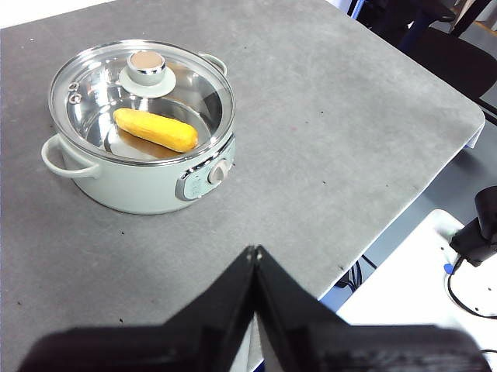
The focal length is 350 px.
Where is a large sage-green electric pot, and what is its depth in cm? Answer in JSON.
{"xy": [140, 182], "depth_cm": 44.3}
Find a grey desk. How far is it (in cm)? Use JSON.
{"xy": [326, 148], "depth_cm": 68.5}
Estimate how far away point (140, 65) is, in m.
0.432
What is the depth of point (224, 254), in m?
0.525
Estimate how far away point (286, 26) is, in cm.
89.7
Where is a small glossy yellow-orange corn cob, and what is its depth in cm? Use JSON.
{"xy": [156, 129], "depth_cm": 52.5}
